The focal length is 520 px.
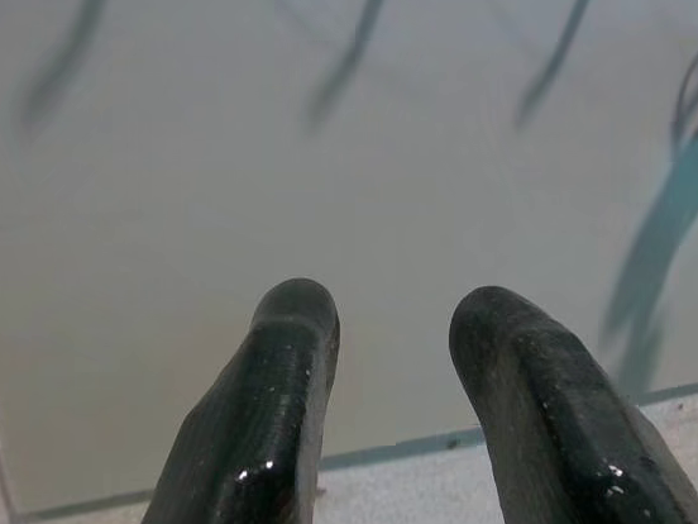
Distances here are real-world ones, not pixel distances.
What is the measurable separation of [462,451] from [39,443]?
13.8 cm

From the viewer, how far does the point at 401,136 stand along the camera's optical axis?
0.141 m

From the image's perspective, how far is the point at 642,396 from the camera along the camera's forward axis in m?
0.214

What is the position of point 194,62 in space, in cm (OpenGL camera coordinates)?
(-3.6, 4.6, -12.0)

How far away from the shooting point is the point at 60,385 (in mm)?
135

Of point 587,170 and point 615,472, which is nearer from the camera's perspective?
point 615,472

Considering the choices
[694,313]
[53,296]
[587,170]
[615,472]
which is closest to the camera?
[615,472]

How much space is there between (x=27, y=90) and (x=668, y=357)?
237 mm

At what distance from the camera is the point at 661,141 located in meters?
0.171

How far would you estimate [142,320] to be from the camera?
13.6 cm

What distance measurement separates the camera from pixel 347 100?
0.133 meters

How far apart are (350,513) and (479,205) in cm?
11.9

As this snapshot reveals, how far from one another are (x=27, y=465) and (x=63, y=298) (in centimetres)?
5.0

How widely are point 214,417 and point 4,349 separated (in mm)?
96

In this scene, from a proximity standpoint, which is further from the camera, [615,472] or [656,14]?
[656,14]

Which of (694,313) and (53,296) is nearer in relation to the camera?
(53,296)

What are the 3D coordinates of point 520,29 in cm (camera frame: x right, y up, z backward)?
(4.8, 6.5, -14.2)

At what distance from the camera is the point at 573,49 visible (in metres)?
0.149

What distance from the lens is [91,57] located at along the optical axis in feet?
0.371

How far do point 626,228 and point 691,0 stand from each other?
7.3 centimetres

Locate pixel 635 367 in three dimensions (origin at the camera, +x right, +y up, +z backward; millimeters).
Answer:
(116, -43, -205)

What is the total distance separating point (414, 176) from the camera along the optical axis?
14.7 centimetres

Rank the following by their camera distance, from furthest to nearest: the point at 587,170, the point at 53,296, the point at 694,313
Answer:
1. the point at 694,313
2. the point at 587,170
3. the point at 53,296
